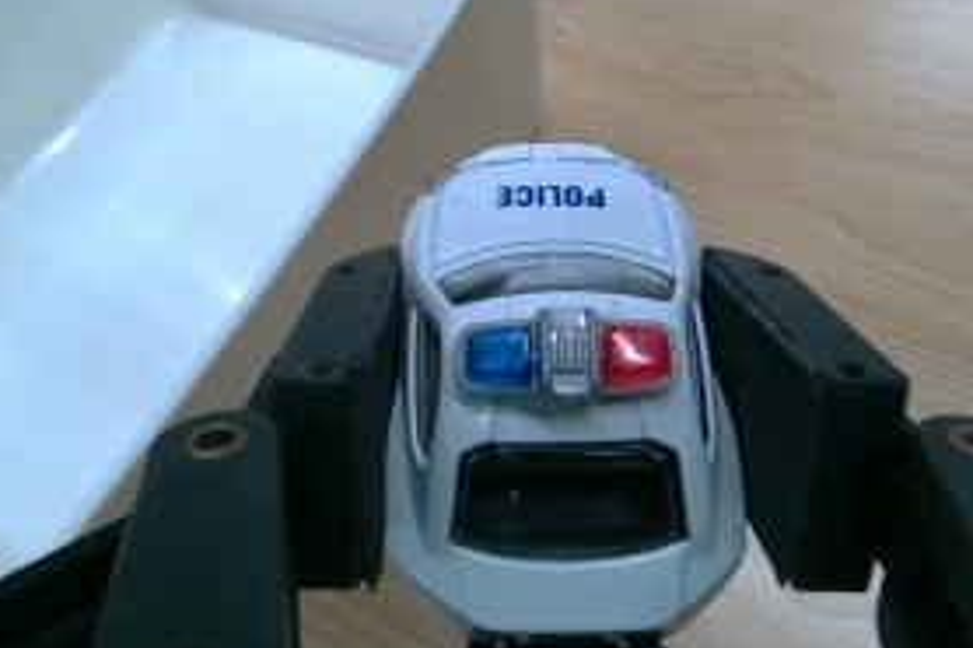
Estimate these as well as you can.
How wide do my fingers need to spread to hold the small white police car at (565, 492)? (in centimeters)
3.7

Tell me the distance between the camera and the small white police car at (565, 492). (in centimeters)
8.3

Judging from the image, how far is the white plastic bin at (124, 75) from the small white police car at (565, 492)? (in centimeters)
29.9

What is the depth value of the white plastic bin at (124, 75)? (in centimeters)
31.4

